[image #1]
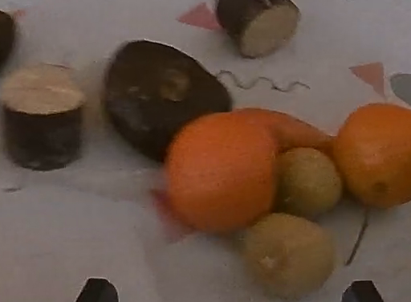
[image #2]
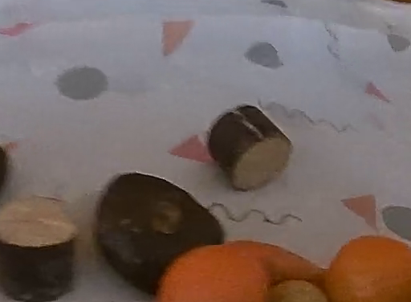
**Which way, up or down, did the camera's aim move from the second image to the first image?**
Down.

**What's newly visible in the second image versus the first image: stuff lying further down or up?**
Up.

